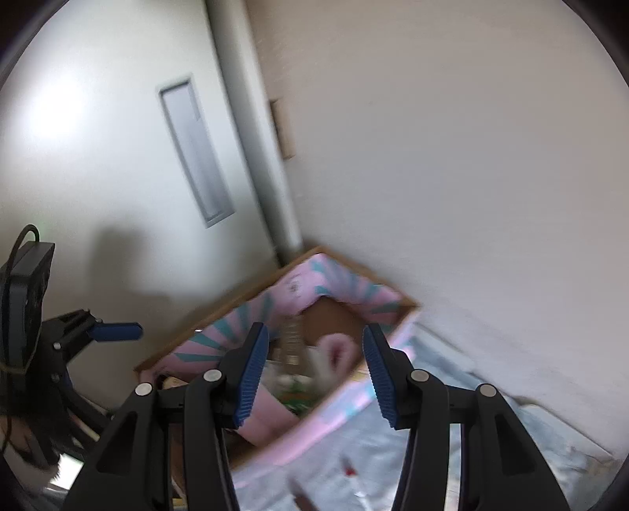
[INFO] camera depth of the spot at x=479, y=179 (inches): 5.4
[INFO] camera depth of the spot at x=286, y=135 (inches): 10.5
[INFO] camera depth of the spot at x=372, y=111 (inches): 6.7
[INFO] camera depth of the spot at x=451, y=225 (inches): 7.0
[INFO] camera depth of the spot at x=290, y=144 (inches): 10.8
